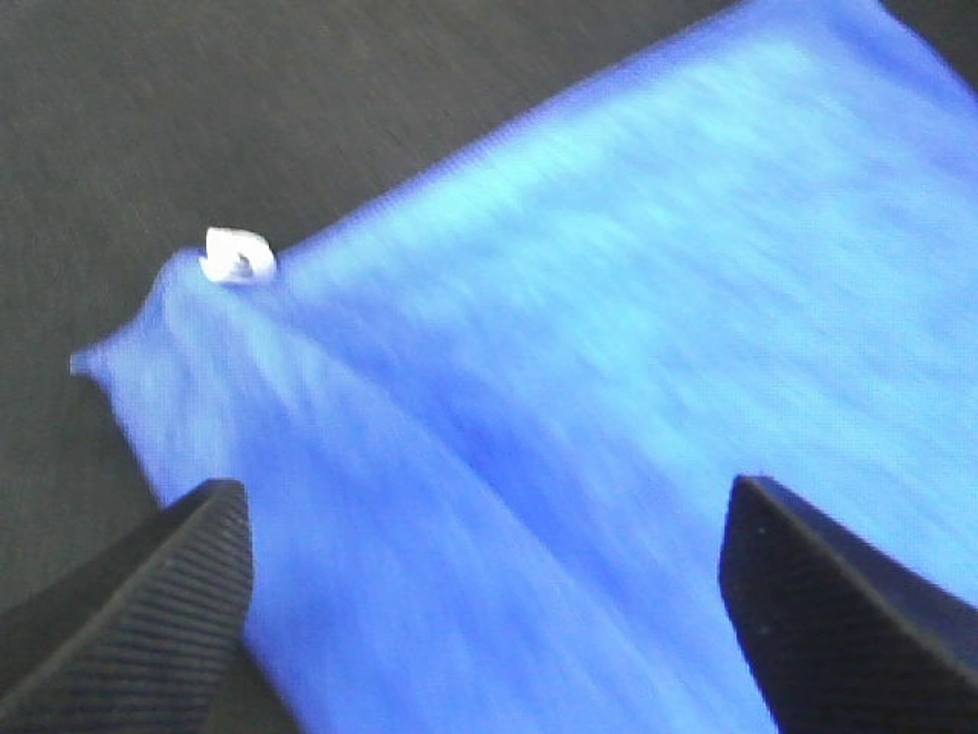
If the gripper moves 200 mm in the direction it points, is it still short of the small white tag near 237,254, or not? No.
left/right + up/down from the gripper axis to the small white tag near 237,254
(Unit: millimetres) 78 mm to the left and 10 mm up in the gripper frame.
